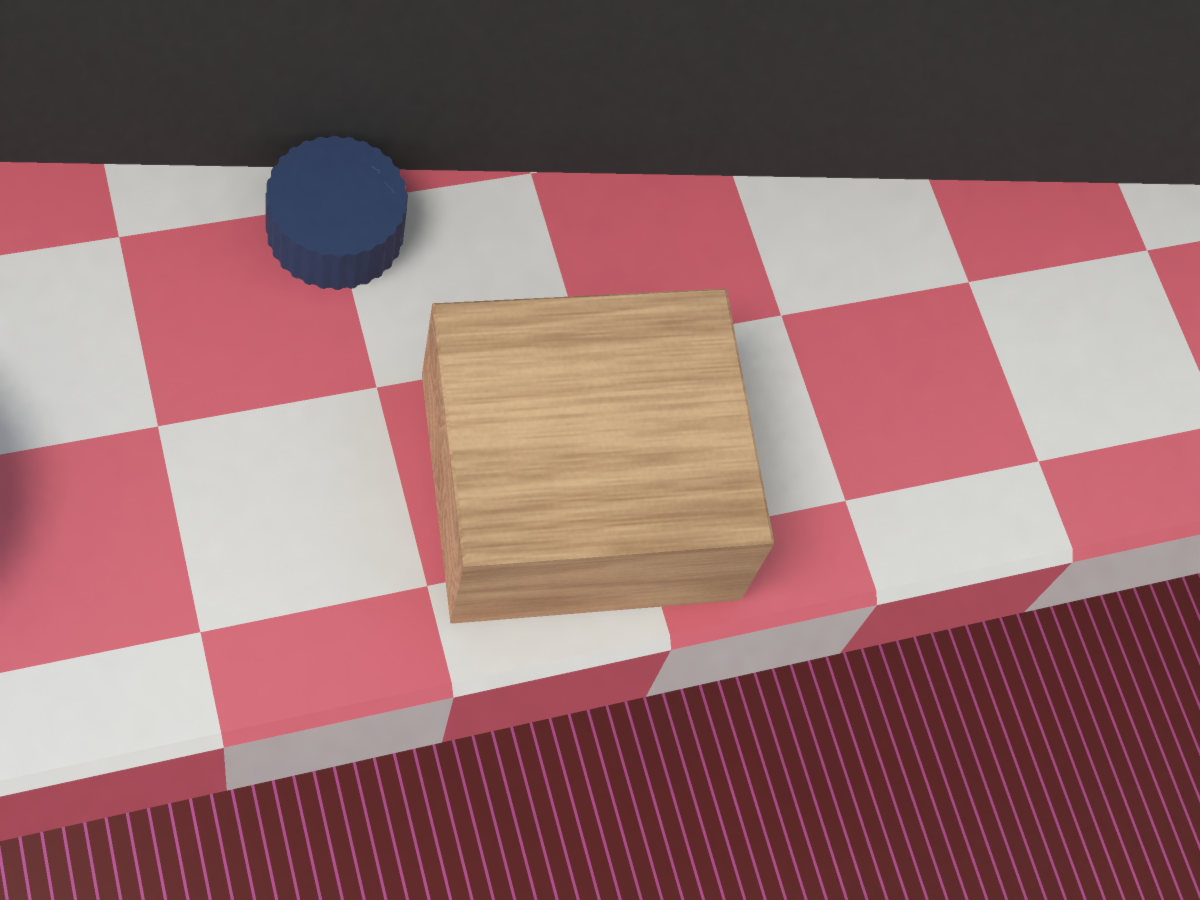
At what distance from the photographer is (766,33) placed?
34.6 cm

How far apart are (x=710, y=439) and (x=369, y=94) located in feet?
0.29

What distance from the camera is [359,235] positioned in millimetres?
355

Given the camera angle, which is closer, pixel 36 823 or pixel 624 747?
pixel 36 823

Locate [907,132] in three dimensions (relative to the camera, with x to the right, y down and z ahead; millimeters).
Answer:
(58, -60, 377)

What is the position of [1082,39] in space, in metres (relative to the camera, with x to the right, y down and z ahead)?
(0.086, -0.073, 0.354)

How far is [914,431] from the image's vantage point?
0.37 m

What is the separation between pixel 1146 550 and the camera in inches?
14.59

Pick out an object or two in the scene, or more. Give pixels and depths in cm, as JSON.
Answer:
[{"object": "cap", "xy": [335, 212], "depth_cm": 35.6}]

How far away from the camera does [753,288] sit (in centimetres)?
37.6

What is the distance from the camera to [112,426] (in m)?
0.34

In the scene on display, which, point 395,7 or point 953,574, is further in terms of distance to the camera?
point 953,574

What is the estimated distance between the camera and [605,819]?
1185mm

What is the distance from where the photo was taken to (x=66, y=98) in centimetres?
34.8

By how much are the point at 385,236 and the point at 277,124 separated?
0.03 meters

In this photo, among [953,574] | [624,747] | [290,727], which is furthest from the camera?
[624,747]

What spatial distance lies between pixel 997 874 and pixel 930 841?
4.5 centimetres
